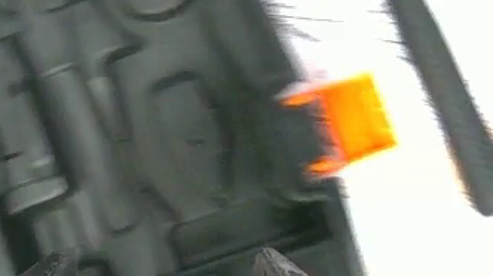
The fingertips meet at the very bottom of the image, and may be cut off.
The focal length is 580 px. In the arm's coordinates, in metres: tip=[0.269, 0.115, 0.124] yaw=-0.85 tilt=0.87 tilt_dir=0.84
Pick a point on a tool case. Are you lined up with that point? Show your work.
Tool case: at (89, 80)
Going straight down, the gripper lands at: (200, 230)
Error right in the picture ≈ -0.048 m
Error up in the picture ≈ 0.066 m
Picture right, in the arm's axes = (cos(yaw), sin(yaw)) = (cos(-0.85), sin(-0.85)) = (0.660, -0.751)
Picture up, in the arm's axes = (-sin(yaw), cos(yaw)) = (0.751, 0.660)
Move = error right × picture right + error up × picture up = -0.048 × (0.660, -0.751) + 0.066 × (0.751, 0.660) = (0.018, 0.080) m
Goal = tip + move = (0.269, 0.115) + (0.018, 0.080) = (0.287, 0.195) m
Length of the move = √(0.018² + 0.080²) = 0.082 m
Lined up (within 0.02 m)? 0.082 ≥ 0.02, so no
